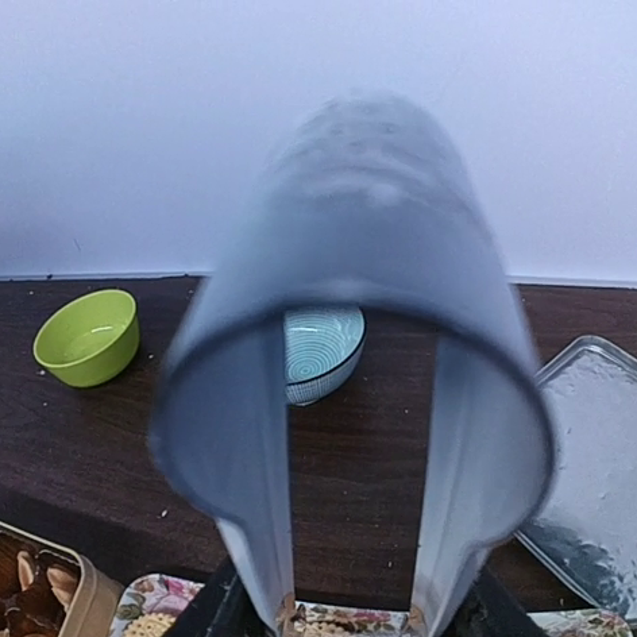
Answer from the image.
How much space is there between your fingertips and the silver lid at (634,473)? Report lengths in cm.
26.8 centimetres in a straight line.
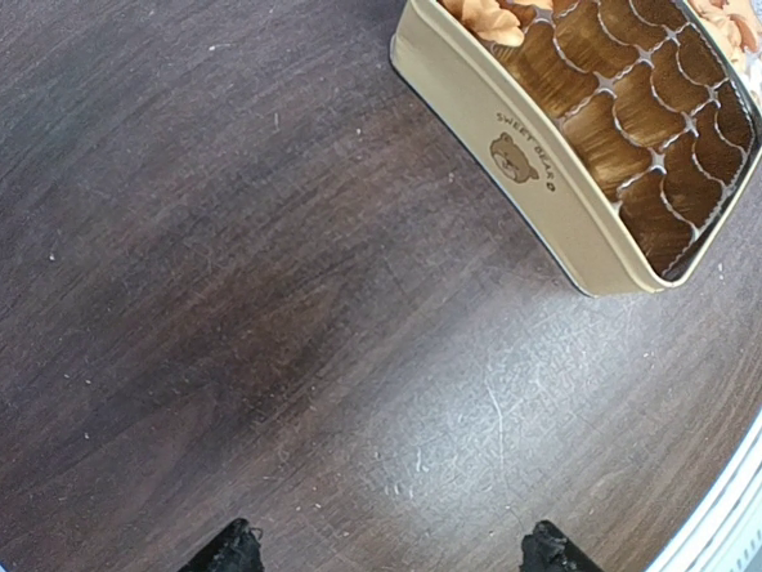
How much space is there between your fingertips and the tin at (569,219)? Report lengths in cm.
15.3 centimetres in a straight line.
